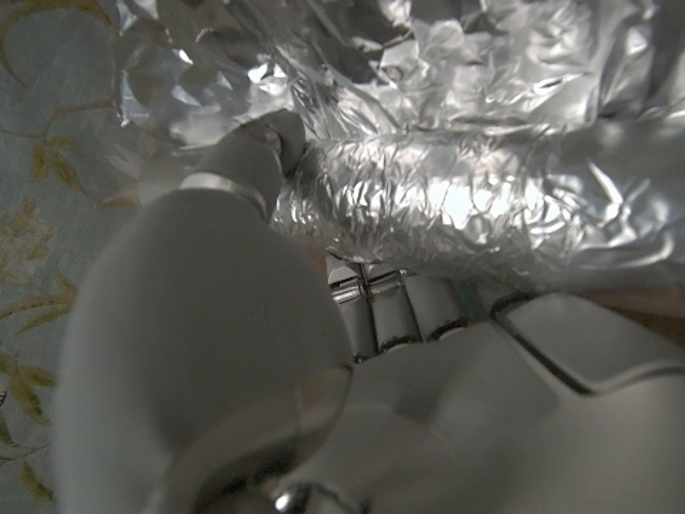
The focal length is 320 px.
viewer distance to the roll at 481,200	79 mm
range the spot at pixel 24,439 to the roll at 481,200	489 mm
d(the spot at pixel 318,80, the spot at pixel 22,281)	394 mm
